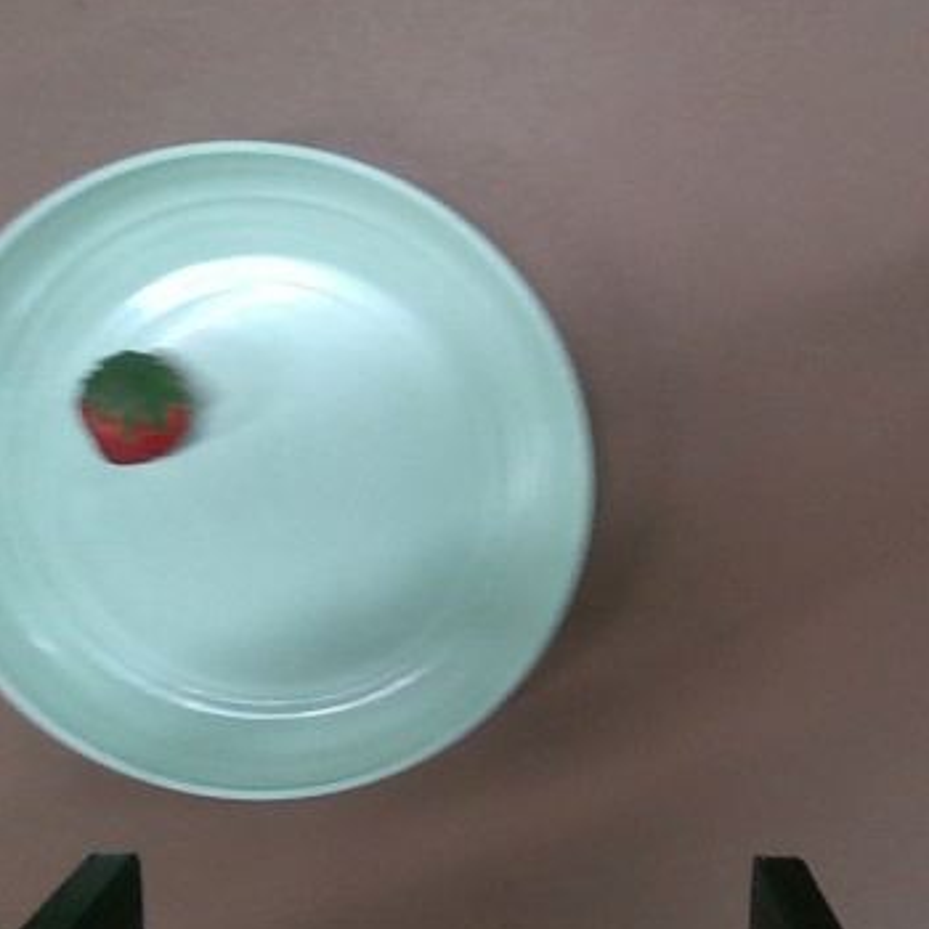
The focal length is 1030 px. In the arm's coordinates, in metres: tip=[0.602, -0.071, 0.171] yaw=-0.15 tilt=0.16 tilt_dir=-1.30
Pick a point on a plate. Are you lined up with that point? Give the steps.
Plate: pixel (362, 542)
Spot straight below the gripper: (446, 563)
Error right in the image ≈ -0.027 m
Error up in the image ≈ 0.008 m
Image right, in the arm's axes = (cos(yaw), sin(yaw)) = (cos(-0.15), sin(-0.15)) = (0.989, -0.149)
Image up, in the arm's axes = (-sin(yaw), cos(yaw)) = (0.149, 0.989)
Move = error right * image right + error up * image up = -0.027 * (0.989, -0.149) + 0.008 * (0.149, 0.989) = (-0.026, 0.012) m
Target = tip + move = (0.602, -0.071) + (-0.026, 0.012) = (0.576, -0.059) m
Distance to move = sqrt((-0.026)^2 + 0.012^2) = 0.029 m
Lined up (within 0.02 m)? 0.029 >= 0.02, so no
